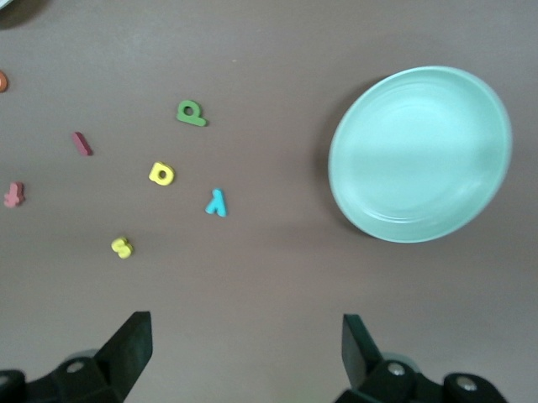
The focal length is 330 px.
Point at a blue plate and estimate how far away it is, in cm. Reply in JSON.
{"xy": [421, 147], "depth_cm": 37.7}
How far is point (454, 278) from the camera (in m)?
0.44
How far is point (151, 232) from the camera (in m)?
0.42
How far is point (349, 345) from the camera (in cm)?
13.4
